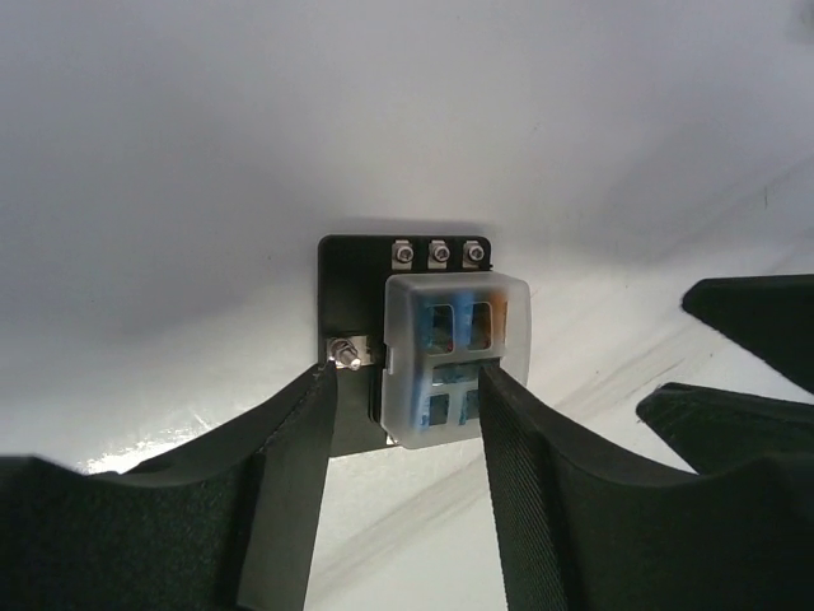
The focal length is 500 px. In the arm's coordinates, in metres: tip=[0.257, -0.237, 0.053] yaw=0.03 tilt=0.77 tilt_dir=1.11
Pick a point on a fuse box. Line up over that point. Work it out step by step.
Fuse box: pixel (439, 337)
Where the gripper would land: (344, 334)
Error right in the picture ≈ 0.027 m
Error up in the picture ≈ 0.002 m
Picture right, in the arm's axes = (cos(yaw), sin(yaw)) = (cos(0.03), sin(0.03)) = (1.000, 0.030)
Picture up, in the arm's axes = (-sin(yaw), cos(yaw)) = (-0.030, 1.000)
Move = error right × picture right + error up × picture up = 0.027 × (1.000, 0.030) + 0.002 × (-0.030, 1.000) = (0.027, 0.003) m
Goal = tip + move = (0.257, -0.237) + (0.027, 0.003) = (0.284, -0.234) m
Distance to move = √(0.027² + 0.003²) = 0.027 m
Lined up before the move (within 0.02 m)? 0.027 ≥ 0.02, so no
